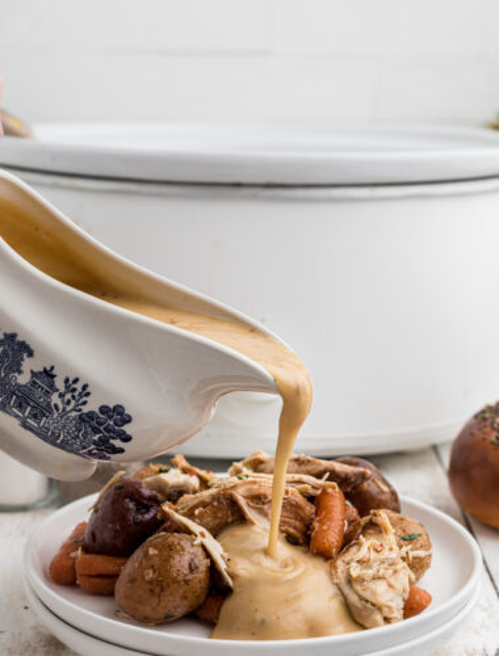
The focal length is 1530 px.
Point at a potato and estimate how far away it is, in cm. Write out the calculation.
Pixel: (164, 579)
Edges: (125, 612), (202, 547)
Size in the image = sqrt((202 - 125)^2 + (612 - 547)^2) = 101 px
True size: about 4.8 cm
Depth = focal length * true size / size in the image = 1530 * 4.8 / 101 = 72.7 cm
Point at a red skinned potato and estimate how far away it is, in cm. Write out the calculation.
Pixel: (122, 520)
Edges: (93, 553), (149, 490)
Size in the image = sqrt((149 - 93)^2 + (553 - 490)^2) = 84 px
True size: about 4.2 cm
Depth = focal length * true size / size in the image = 1530 * 4.2 / 84 = 76.5 cm
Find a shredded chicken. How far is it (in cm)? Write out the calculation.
Pixel: (247, 507)
Edges: (179, 500), (313, 513)
Size in the image = sqrt((313 - 179)^2 + (513 - 500)^2) = 135 px
True size: about 6.8 cm
Depth = focal length * true size / size in the image = 1530 * 6.8 / 135 = 77.1 cm
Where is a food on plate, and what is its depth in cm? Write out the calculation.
Pixel: (237, 559)
Edges: (66, 541), (428, 556)
Size in the image = sqrt((428 - 66)^2 + (556 - 541)^2) = 362 px
True size: about 17.9 cm
Depth = focal length * true size / size in the image = 1530 * 17.9 / 362 = 75.7 cm
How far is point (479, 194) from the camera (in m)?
1.020
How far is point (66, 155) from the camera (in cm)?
97.3
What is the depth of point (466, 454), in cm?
96.2
